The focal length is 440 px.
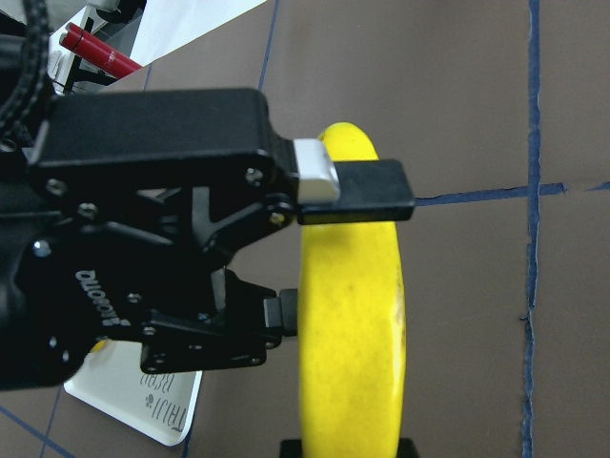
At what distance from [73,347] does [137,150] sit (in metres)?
0.090

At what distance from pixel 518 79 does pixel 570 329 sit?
23.8 cm

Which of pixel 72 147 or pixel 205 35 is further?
pixel 205 35

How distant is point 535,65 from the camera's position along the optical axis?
1.373 feet

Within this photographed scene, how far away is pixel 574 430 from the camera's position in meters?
0.317

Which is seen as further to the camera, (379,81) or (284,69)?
(284,69)

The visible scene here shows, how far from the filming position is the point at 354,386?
0.459ft

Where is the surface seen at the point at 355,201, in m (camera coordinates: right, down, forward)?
(0.015, -0.008, 0.137)

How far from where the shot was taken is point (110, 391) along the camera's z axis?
2.319 ft

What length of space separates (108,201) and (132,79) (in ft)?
3.423

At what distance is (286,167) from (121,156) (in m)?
0.044

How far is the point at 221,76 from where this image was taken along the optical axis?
30.96 inches

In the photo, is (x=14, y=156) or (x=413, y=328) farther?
(x=413, y=328)

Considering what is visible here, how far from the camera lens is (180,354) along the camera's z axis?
0.618 ft

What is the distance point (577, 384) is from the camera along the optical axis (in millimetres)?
324

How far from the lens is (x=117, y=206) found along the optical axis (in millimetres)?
126

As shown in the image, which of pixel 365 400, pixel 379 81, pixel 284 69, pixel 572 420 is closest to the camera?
pixel 365 400

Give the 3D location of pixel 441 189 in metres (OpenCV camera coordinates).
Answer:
(0.136, -0.038, 0.443)

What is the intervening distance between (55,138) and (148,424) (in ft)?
1.997

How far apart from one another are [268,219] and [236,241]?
0.014 meters

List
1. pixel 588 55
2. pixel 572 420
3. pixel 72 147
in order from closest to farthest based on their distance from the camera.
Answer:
1. pixel 72 147
2. pixel 572 420
3. pixel 588 55

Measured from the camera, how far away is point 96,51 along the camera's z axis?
1132 mm

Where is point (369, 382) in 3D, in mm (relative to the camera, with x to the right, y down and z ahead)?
(20, 49, 140)
